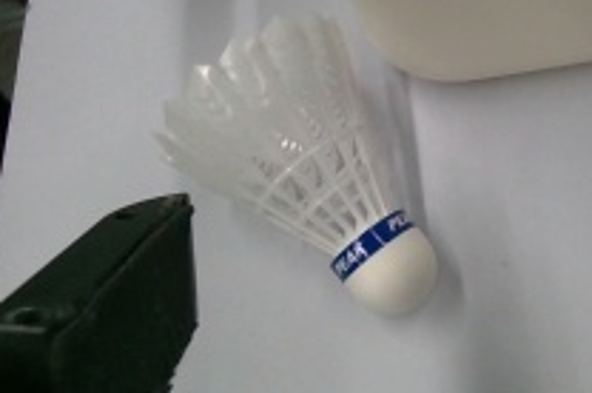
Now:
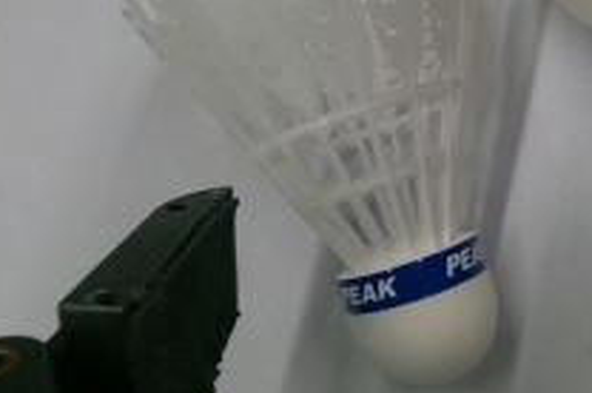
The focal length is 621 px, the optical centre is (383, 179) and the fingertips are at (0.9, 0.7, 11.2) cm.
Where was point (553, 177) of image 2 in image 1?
[445, 172]
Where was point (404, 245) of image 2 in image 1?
[362, 224]
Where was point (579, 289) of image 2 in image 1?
[485, 228]
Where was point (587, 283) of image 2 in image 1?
[489, 223]
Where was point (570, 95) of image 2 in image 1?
[438, 124]
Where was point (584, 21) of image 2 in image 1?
[432, 78]
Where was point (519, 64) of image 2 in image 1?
[402, 119]
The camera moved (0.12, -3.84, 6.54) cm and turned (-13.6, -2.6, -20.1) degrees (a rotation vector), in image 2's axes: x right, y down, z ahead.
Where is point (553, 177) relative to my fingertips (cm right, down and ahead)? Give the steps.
Match in image 1: (445, 172)
Lens distortion: small
With the camera's turn undone = (445, 172) rotated by (13.6, 2.6, 20.1) degrees = (500, 52)
Disparity in y = 52 - 177 = -125 px
Pixels from centre = 52 - 179 = -127 px
Depth = (focal length * move down - pixels from centre * move ahead) / disparity = (621 * (-3.84) - (-127) * 6.54) / (-125) = (-2384.64 - (-830.58)) / (-125) = -1554.06 / (-125) = 12.4 cm
Right of the camera = (x - centre x) * depth / focal length = (553 - 383) * 12.4 / 621 = 3.4 cm
Down from the camera = (y - centre y) * depth / focal length = (177 - 179) * 12.4 / 621 = 0.0 cm
Offset = (right, down, depth) - fingertips = (3.4, 0.0, 12.4) - (0.9, 0.7, 11.2) = (2.5, -0.7, 1.2) cm
If I closed now, would that point be between the fingertips? maybe
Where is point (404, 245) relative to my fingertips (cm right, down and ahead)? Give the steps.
Match in image 1: (362, 224)
Lens distortion: small
With the camera's turn undone = (362, 224) rotated by (13.6, 2.6, 20.1) degrees = (401, 73)
Disparity in y = 73 - 245 = -172 px
Pixels from centre = 73 - 179 = -106 px
Depth = (focal length * move down - pixels from centre * move ahead) / disparity = (621 * (-3.84) - (-106) * 6.54) / (-172) = (-2384.64 - (-693.24)) / (-172) = -1691.4 / (-172) = 9.8 cm
Right of the camera = (x - centre x) * depth / focal length = (404 - 383) * 9.8 / 621 = 0.3 cm
Down from the camera = (y - centre y) * depth / focal length = (245 - 179) * 9.8 / 621 = 1.0 cm
Offset = (right, down, depth) - fingertips = (0.3, 1.0, 9.8) - (0.9, 0.7, 11.2) = (-0.6, 0.3, -1.4) cm
If I closed now, would that point be between the fingertips? yes
